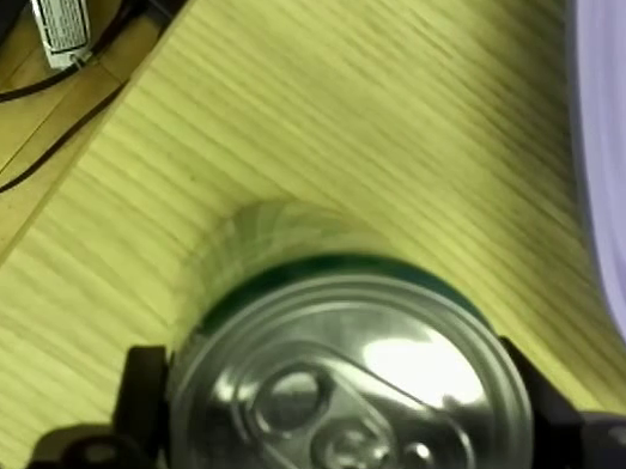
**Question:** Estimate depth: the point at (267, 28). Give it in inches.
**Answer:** 8.8 in

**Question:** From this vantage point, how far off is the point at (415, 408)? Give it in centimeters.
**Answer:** 14.4 cm

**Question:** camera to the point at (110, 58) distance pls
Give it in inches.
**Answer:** 36.0 in

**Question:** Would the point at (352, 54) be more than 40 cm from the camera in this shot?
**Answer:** nope

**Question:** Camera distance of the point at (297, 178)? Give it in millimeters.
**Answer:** 230 mm

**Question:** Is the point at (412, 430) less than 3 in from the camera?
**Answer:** nope

